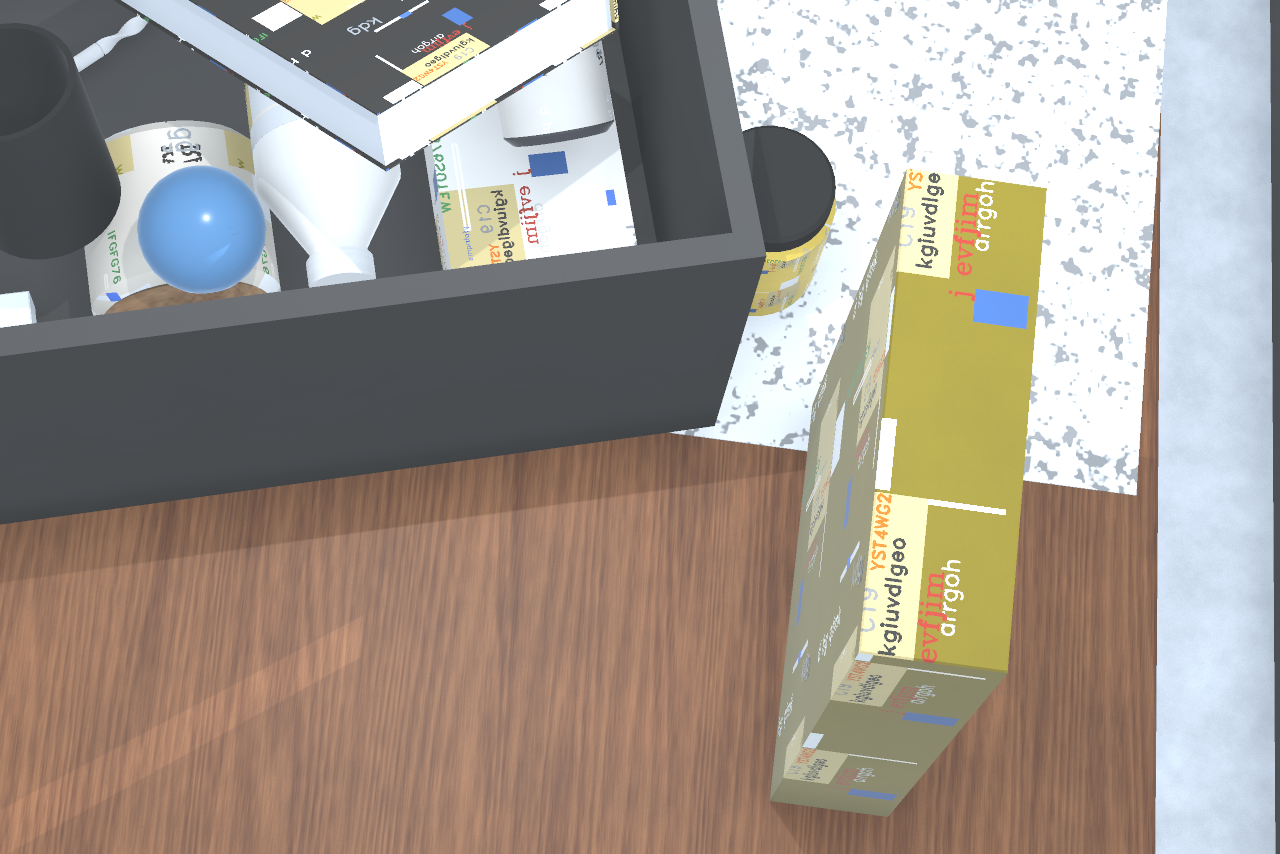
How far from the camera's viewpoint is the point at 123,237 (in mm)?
1282

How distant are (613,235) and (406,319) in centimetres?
20.5

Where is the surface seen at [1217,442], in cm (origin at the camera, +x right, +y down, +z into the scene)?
(41.8, 1.1, 203.4)

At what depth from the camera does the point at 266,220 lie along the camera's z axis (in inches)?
51.78

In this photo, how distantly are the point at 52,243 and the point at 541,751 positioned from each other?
322mm

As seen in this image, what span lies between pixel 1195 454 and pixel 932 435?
1.009 metres

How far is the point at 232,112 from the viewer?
4.572ft

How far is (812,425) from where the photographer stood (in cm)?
135.3

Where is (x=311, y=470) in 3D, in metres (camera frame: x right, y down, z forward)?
(-0.154, 0.020, 1.323)

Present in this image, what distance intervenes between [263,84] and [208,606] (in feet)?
0.886

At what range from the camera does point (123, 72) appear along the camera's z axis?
4.581ft

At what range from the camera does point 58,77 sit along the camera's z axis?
1.252m

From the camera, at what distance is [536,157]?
1.344 m

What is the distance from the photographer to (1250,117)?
2.120 metres

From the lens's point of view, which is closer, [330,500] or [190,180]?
[190,180]

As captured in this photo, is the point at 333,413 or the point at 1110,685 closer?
the point at 333,413

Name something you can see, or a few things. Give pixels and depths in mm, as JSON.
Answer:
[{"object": "box", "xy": [912, 497], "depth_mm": 1056}]

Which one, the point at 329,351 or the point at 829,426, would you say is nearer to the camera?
the point at 329,351
